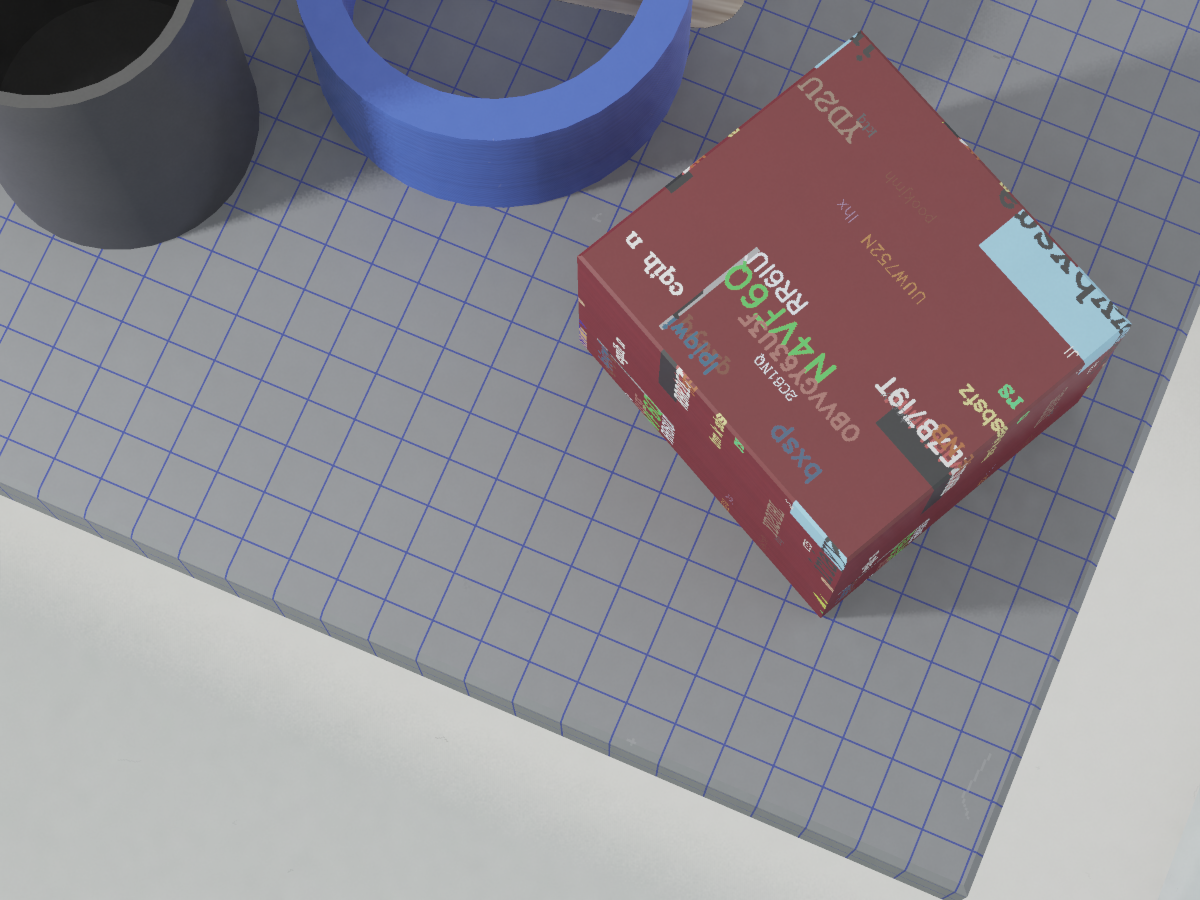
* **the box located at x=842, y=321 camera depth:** 57.6 cm.
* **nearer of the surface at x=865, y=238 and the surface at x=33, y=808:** The surface at x=865, y=238.
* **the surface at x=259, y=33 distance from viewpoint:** 66.7 cm.
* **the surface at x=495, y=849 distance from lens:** 134.1 cm.
